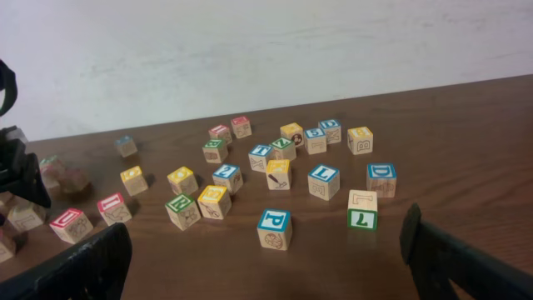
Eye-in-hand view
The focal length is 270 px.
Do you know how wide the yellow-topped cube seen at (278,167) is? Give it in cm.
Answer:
around 3.2 cm
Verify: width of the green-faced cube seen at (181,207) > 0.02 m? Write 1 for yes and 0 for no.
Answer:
1
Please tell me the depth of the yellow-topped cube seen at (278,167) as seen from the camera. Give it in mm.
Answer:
around 367 mm
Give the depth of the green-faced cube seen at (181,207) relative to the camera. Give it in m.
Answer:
around 0.329 m
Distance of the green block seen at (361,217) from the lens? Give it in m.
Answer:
around 0.289 m
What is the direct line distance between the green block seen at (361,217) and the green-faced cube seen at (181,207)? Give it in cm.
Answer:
around 20.9 cm
